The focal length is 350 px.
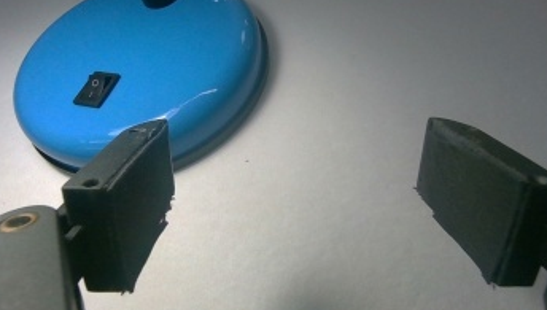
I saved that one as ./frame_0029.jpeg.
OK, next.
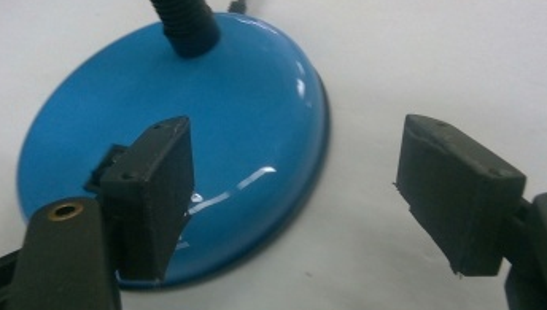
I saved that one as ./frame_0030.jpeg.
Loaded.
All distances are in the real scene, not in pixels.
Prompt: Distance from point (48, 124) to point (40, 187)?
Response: approximately 33 mm

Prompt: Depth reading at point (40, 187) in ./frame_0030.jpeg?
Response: approximately 135 mm

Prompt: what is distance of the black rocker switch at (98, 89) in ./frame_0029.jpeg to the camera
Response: approximately 165 mm

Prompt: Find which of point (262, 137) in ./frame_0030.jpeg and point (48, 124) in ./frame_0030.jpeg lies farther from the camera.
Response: point (48, 124) in ./frame_0030.jpeg

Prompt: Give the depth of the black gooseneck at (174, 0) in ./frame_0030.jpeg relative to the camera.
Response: approximately 140 mm

